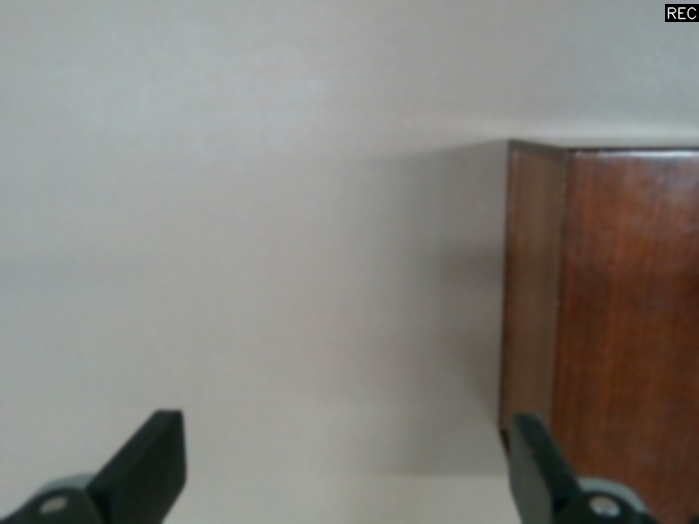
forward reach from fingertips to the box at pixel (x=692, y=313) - 245 millimeters
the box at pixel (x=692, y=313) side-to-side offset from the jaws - 241 millimeters right
